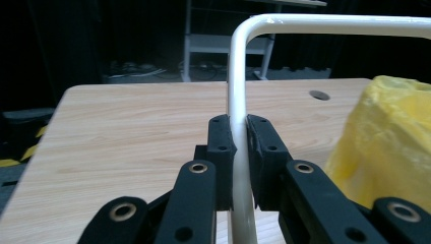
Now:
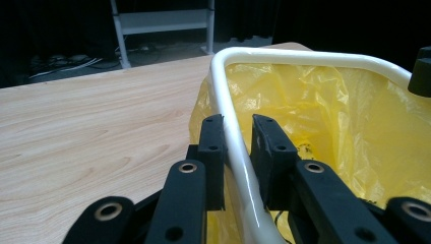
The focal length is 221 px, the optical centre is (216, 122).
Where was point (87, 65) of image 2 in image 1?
[153, 74]
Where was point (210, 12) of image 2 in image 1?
[270, 41]
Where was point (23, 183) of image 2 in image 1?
[176, 152]
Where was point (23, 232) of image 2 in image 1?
hidden
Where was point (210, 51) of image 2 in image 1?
[263, 76]
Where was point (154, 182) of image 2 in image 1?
hidden
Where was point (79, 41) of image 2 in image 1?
[151, 52]
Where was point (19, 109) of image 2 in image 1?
[157, 100]
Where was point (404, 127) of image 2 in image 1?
out of view
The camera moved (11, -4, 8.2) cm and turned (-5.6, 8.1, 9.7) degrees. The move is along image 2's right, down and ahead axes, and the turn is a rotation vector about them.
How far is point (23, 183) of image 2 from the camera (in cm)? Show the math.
In image 1: (176, 152)
Lens distortion: small
With the camera's turn undone = (176, 152) rotated by (5.6, -8.1, -9.7) degrees = (147, 140)
Disparity in x = 147 − 23 = 124 px
Pixels from centre = 147 − 216 = -69 px
Depth = (focal length × move right − pixels from centre × move ahead) ÷ disparity = (221 × 11 − (-69) × 8.2) ÷ 124 = (2431 − (-565.8)) ÷ 124 = 2996.8 ÷ 124 = 24.2 cm
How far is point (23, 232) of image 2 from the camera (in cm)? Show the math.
In image 1: hidden, so can't triangulate
Estimated depth ≈ 20.0 cm
